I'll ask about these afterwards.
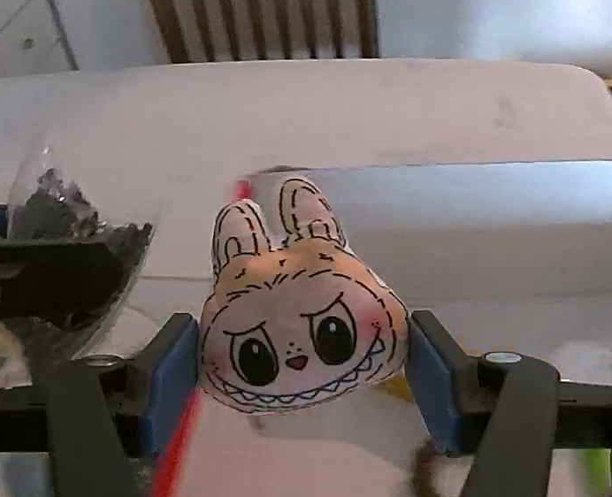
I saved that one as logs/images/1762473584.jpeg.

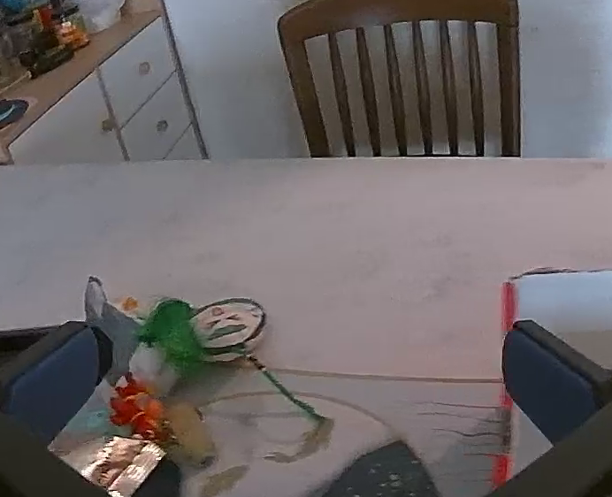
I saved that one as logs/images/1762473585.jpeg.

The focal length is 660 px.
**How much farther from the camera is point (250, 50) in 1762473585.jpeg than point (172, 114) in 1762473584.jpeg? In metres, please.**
0.763 metres

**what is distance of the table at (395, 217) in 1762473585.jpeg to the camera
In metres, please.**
about 0.616 metres

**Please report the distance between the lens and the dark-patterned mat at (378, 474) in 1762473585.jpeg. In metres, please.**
about 0.404 metres

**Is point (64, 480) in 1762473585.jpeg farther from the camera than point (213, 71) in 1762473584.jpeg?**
no

